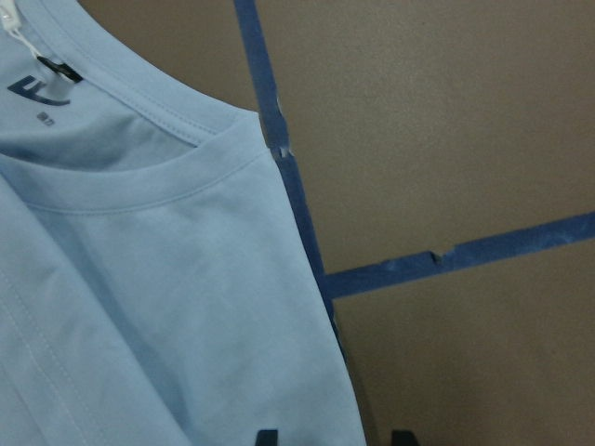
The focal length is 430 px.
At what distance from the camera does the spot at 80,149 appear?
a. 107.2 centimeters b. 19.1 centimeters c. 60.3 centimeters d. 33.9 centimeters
b.
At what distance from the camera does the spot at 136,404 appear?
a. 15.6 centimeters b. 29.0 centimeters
a.
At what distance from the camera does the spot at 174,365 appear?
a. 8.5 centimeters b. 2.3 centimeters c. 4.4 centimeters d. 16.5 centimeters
d.
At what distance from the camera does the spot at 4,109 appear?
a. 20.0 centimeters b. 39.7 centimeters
a.
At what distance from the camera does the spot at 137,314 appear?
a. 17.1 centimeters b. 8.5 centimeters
a.
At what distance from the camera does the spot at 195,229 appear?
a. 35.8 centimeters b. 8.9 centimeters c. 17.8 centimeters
c.
